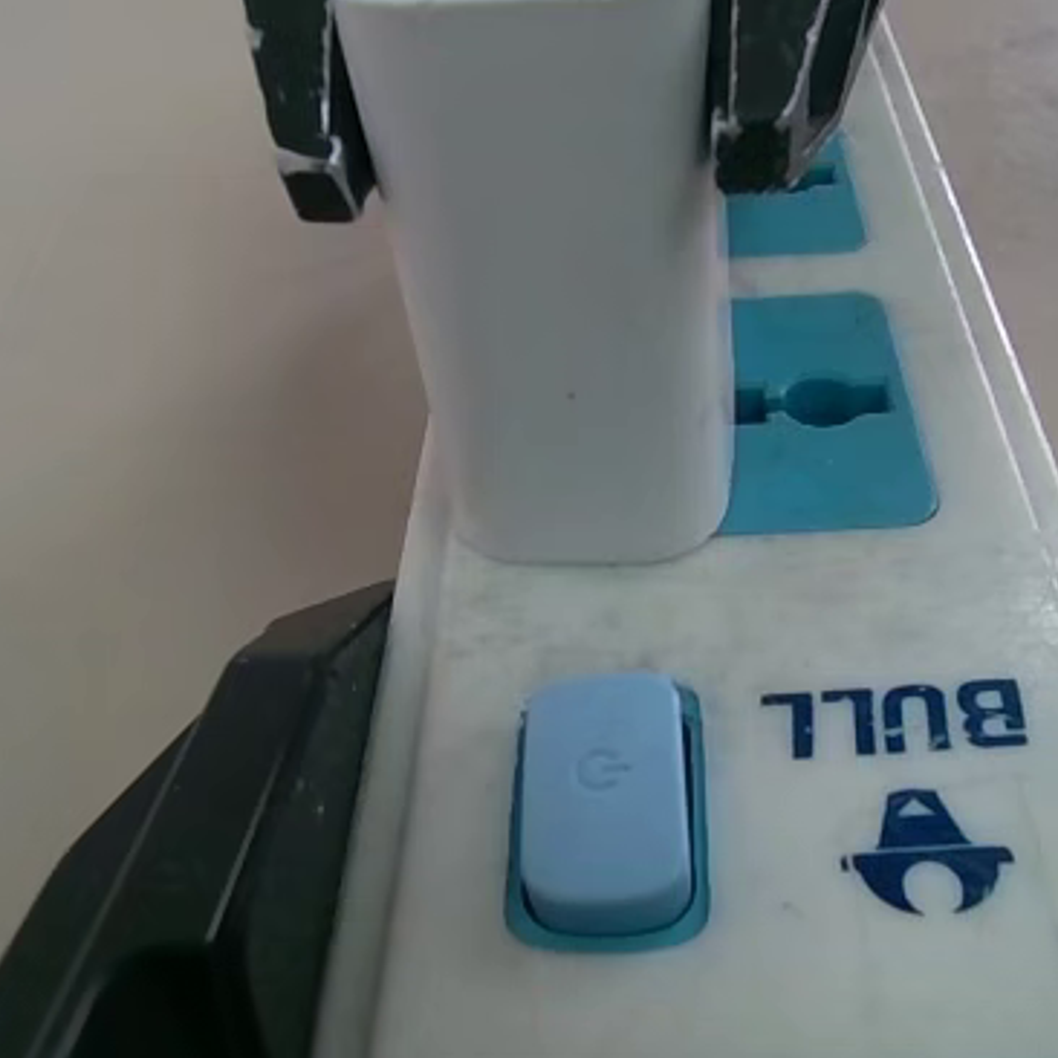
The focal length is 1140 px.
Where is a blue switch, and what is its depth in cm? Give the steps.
Location: (602, 796)
Edges: (605, 677), (605, 935)
Apparent span = 935 − 677 = 258 px
True span ≈ 1.8 cm
Distance = focal length × true span ÷ apparent span = 1140 × 1.8 ÷ 258 = 8.0 cm
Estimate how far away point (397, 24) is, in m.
0.067
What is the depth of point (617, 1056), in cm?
6.6
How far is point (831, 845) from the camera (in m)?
0.075
